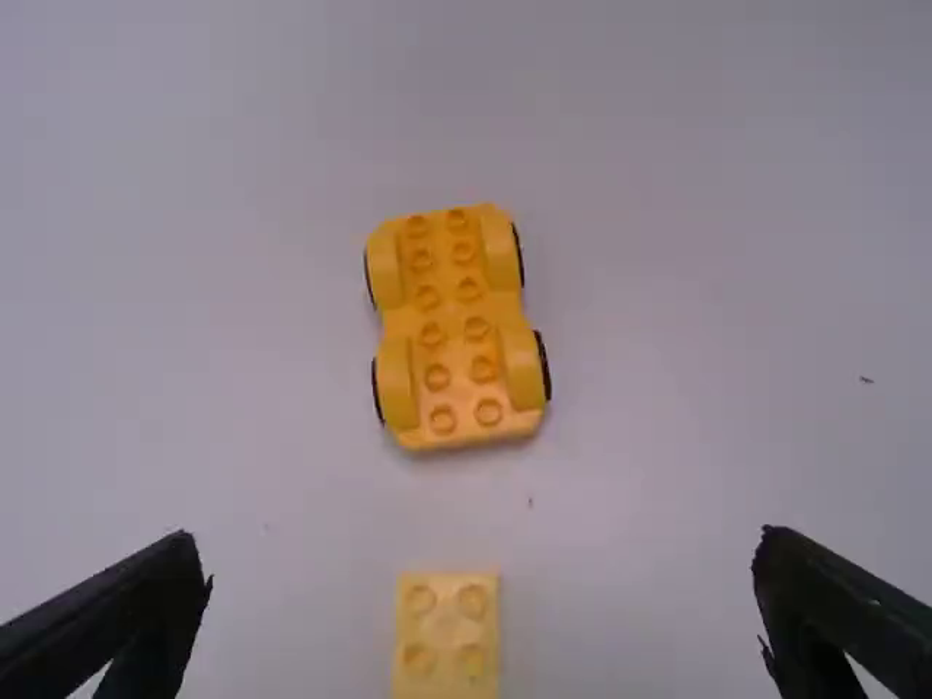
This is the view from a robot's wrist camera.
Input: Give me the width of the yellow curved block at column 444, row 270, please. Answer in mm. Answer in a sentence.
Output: The width across the yellow curved block at column 444, row 270 works out to 51 mm.
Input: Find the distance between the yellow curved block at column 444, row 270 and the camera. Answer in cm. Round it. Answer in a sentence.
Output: In camera coordinates, the yellow curved block at column 444, row 270 has a depth of 22 cm.
